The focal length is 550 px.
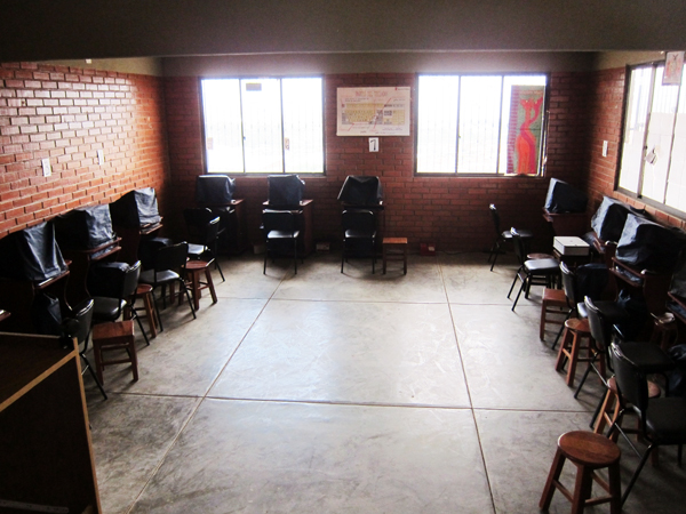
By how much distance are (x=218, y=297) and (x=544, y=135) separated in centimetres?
491

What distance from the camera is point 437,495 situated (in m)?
3.16

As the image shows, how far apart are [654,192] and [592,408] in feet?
8.83

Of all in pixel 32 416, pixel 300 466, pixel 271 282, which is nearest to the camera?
pixel 32 416

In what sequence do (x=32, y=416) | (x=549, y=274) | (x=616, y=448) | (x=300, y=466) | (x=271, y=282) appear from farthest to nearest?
1. (x=271, y=282)
2. (x=549, y=274)
3. (x=300, y=466)
4. (x=616, y=448)
5. (x=32, y=416)

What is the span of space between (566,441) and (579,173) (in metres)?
5.65

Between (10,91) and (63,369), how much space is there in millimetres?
3746

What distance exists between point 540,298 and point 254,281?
3.40 meters

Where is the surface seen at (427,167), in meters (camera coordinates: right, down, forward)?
(1.21, -1.29, 7.97)

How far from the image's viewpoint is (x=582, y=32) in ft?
10.2

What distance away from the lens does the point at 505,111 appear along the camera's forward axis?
7.62 metres

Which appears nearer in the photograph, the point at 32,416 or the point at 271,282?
the point at 32,416

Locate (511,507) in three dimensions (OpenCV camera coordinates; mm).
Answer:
(931, 1386, 3057)

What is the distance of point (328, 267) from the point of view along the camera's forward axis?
24.4ft

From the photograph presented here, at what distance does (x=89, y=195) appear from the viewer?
6.03 m

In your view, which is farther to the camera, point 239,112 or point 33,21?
point 239,112

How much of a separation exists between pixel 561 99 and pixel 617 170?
1579 mm

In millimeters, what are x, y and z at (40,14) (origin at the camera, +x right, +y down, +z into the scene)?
(-1777, -1427, 3252)

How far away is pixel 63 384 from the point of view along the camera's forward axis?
2166 millimetres

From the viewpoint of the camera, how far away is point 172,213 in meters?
8.27

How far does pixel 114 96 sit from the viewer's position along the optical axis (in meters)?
6.61

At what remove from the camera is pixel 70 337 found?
2.15 metres

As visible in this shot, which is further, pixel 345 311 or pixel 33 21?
pixel 345 311
